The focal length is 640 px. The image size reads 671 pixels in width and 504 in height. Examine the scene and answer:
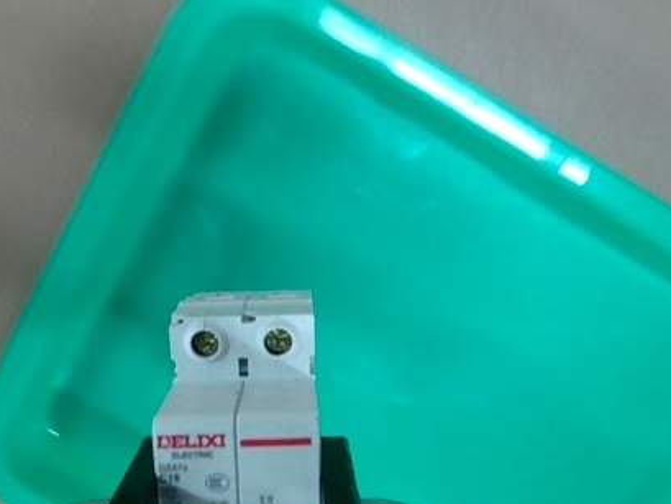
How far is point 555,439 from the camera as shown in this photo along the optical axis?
30.6cm

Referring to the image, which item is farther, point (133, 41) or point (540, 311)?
point (540, 311)

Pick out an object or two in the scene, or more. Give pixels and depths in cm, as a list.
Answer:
- circuit breaker (241, 407): 14.3 cm

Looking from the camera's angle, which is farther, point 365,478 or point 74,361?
point 365,478

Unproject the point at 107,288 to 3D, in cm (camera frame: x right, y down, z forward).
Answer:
(-10.3, 1.6, 28.0)

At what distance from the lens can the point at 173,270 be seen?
0.926ft

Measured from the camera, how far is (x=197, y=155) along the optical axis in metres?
0.27

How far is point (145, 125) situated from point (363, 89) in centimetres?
8.9

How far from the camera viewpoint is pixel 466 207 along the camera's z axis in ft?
0.91

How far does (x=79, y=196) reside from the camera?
273 millimetres

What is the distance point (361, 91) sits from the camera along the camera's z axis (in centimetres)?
26.1

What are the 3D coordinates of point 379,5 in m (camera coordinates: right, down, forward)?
(0.018, -0.099, 0.255)

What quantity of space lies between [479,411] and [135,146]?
19.4 centimetres

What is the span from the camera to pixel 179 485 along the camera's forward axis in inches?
5.43

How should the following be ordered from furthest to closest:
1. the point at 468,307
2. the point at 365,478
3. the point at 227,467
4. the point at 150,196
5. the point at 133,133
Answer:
the point at 365,478
the point at 468,307
the point at 150,196
the point at 133,133
the point at 227,467

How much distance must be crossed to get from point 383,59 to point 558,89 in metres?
0.08

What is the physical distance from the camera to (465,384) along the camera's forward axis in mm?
299

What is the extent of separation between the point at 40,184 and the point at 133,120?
65 millimetres
